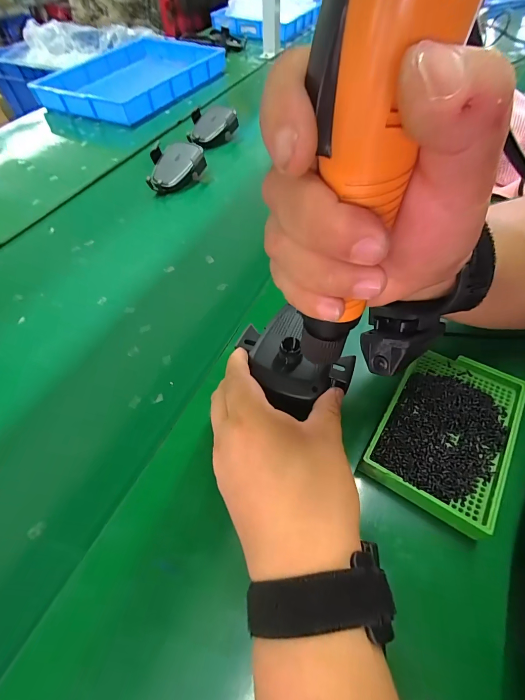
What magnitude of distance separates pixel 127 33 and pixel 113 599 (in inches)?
61.79

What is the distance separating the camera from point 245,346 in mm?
267

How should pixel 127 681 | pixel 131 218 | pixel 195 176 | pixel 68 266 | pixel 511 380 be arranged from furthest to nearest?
pixel 195 176, pixel 131 218, pixel 68 266, pixel 511 380, pixel 127 681

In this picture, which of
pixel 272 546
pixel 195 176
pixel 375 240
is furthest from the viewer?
pixel 195 176

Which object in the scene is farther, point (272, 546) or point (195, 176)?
point (195, 176)

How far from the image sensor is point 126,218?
50.4 cm

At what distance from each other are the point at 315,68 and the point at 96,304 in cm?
37.8

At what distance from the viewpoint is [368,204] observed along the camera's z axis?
0.119 metres

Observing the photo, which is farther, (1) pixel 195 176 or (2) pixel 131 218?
(1) pixel 195 176

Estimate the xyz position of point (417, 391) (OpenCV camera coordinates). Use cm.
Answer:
(13.6, 3.6, 27.9)

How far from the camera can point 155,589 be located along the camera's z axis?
0.718 ft

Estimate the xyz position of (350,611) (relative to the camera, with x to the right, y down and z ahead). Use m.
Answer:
(0.039, 0.116, 0.141)

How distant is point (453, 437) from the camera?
0.844ft

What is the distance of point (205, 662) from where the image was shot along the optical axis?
205mm

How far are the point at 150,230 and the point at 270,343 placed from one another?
33.9 centimetres

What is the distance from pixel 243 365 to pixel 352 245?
0.139 metres

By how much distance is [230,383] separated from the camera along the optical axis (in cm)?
21.7

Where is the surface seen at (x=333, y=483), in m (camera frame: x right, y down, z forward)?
(0.038, 0.072, 0.173)

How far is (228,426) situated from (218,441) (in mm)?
13

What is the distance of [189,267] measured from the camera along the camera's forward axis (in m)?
0.437

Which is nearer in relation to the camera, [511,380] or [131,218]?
[511,380]

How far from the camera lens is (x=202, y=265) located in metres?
0.440

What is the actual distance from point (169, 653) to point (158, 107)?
0.923m
